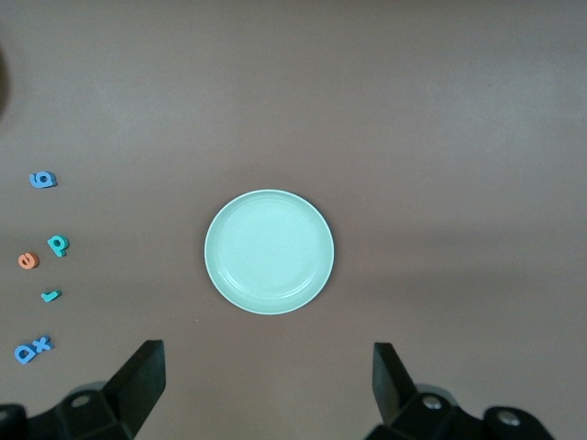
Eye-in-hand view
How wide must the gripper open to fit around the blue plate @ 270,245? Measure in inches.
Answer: 7.8
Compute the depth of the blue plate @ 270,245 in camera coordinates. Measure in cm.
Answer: 56.2
